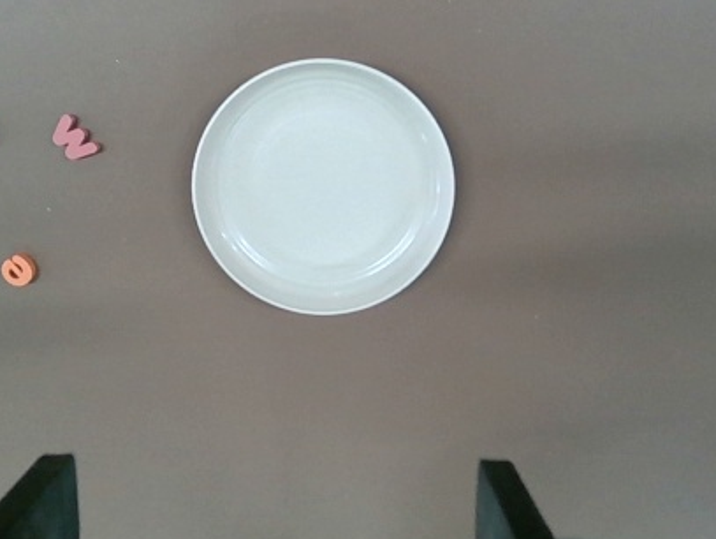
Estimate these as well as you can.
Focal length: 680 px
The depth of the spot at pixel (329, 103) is 51 centimeters.
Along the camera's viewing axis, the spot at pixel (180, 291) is 57 centimeters out.
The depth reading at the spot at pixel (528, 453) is 62 centimeters.
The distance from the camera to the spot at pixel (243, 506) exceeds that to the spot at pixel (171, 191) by 11 centimeters.
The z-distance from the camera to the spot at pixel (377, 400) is 60 centimeters.
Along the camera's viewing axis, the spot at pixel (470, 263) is 56 centimeters out.
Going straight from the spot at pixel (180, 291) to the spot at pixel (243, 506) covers 22 centimeters.
